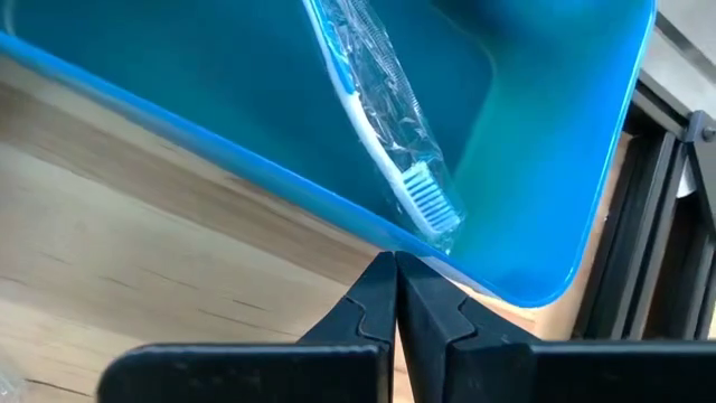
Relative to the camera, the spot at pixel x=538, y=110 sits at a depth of 14.6 cm.
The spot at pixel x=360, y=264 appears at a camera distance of 15.1 cm.
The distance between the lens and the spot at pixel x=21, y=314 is 11.0 cm.
